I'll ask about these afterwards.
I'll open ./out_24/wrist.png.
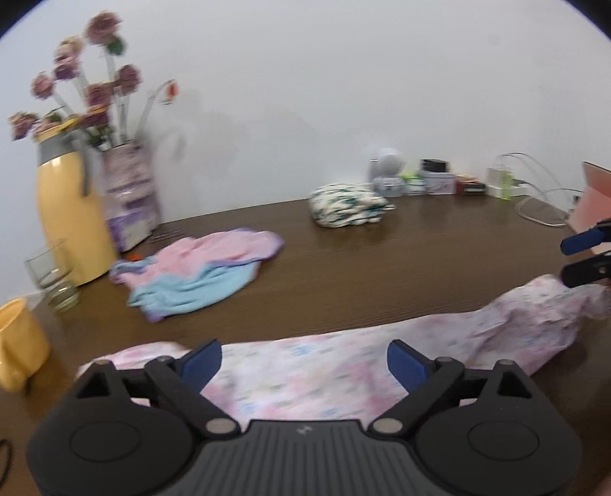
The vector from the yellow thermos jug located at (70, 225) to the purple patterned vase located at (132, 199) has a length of 228 mm.
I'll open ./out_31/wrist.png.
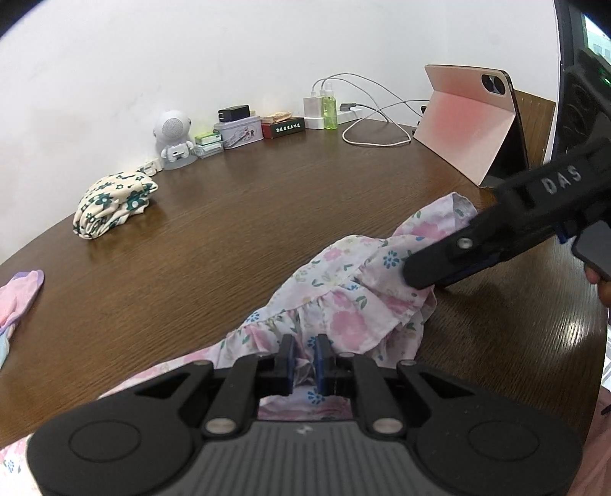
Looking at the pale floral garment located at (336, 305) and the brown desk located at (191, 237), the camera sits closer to the pale floral garment.
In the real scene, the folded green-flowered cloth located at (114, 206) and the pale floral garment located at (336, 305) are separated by 371 mm, point to point.
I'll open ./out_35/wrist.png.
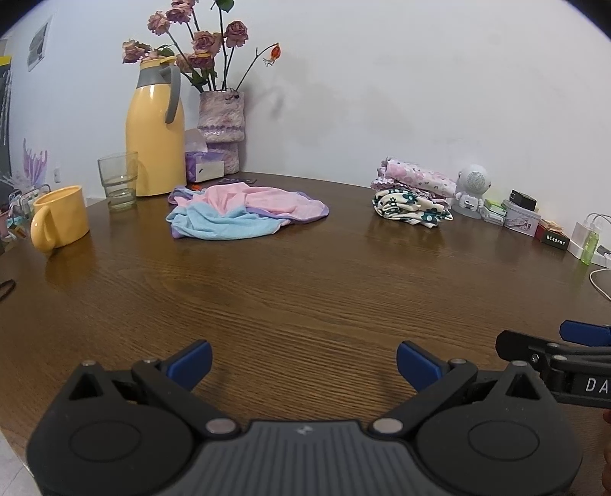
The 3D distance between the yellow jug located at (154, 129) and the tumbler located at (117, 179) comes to 128 mm.
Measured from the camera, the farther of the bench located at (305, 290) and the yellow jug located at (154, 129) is the yellow jug.
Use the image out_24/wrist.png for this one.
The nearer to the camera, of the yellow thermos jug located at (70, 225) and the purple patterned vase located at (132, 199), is the yellow thermos jug.
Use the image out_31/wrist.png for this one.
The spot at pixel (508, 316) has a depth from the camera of 174 mm.
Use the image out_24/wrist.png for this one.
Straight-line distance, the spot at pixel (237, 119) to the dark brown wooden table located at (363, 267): 537 mm.
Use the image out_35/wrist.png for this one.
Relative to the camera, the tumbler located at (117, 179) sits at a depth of 441 mm.
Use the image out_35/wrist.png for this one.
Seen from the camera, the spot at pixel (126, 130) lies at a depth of 467 mm.
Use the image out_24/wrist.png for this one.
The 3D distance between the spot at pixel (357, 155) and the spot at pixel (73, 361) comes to 779 mm.
